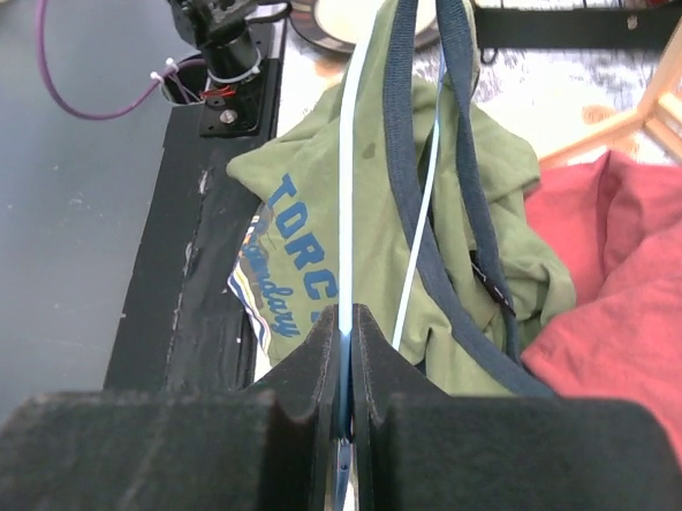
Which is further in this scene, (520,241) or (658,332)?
(520,241)

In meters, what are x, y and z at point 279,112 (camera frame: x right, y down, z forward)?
(-0.070, -0.163, 0.516)

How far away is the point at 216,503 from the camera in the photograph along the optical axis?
0.03 metres

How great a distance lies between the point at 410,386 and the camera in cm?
8.2

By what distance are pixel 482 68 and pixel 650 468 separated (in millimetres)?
542

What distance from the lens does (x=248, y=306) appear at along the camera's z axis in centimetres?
34.2

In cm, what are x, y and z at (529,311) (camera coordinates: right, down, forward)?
(14.2, 4.2, 33.5)

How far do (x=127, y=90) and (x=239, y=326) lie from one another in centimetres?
37.2

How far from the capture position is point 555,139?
1.455 feet

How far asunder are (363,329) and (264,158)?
1.038 feet

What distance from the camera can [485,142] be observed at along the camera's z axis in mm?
395

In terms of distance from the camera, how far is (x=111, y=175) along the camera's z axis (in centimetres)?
51.0

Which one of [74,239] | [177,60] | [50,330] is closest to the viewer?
[50,330]

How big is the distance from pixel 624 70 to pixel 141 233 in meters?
0.54

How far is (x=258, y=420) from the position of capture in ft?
0.11

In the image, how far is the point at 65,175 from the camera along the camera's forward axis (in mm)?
521

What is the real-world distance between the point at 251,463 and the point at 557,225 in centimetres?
41.2

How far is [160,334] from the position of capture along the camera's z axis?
407 millimetres

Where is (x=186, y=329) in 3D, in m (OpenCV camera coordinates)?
(-0.138, 0.066, 0.406)

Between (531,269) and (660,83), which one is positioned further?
(660,83)

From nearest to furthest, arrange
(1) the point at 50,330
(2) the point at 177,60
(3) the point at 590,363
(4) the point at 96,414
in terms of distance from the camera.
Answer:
(4) the point at 96,414 < (3) the point at 590,363 < (1) the point at 50,330 < (2) the point at 177,60

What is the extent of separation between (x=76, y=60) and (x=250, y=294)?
0.51 metres
